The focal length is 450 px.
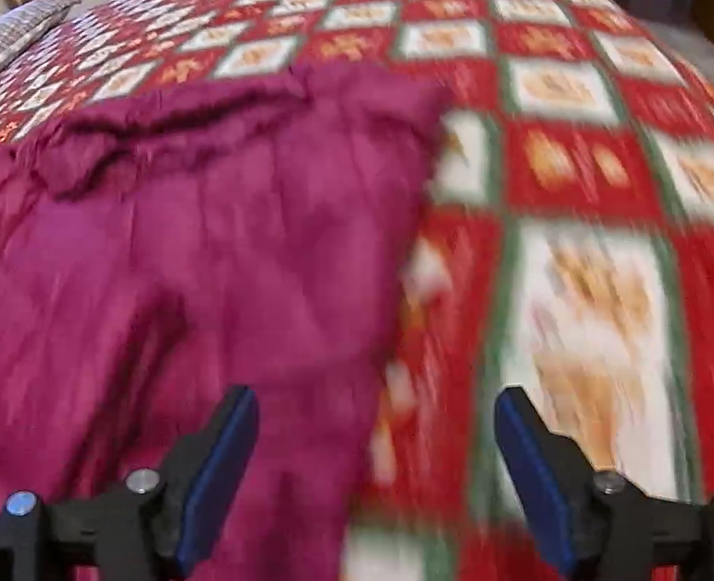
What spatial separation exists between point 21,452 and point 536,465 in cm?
21.2

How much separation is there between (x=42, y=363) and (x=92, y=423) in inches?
2.23

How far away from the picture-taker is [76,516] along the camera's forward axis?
0.067 meters

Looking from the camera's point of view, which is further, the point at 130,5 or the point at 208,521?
the point at 130,5

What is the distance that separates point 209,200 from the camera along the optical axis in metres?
0.225

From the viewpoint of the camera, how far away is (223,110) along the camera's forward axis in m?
0.287

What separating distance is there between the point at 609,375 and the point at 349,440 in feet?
0.334

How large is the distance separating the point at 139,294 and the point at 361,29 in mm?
364

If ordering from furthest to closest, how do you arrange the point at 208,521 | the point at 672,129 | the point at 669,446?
the point at 672,129, the point at 669,446, the point at 208,521

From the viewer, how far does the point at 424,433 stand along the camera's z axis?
152 mm

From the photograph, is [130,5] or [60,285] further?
[130,5]

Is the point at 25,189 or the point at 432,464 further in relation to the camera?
the point at 25,189

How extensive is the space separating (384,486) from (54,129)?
0.438 metres

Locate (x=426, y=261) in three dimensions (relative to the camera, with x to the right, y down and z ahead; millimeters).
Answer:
(32, -13, 201)

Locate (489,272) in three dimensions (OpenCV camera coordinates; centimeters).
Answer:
(5.8, -0.8, 19.1)

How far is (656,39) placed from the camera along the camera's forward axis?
0.322 m

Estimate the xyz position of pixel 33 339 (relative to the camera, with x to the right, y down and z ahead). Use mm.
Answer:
(-174, 27, 193)

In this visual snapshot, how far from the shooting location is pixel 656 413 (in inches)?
5.30

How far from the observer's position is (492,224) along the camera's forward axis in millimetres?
208

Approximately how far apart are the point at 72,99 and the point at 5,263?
0.398m

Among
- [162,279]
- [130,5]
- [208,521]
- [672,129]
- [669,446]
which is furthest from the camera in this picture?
[130,5]

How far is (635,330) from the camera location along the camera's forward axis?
0.157 m

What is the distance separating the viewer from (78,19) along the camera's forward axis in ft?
4.018
